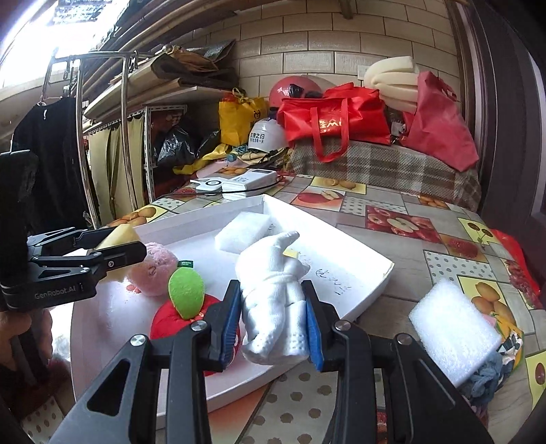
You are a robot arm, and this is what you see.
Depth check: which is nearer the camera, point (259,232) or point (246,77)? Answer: Point (259,232).
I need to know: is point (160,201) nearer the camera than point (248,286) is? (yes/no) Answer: No.
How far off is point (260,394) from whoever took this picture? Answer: 12.1cm.
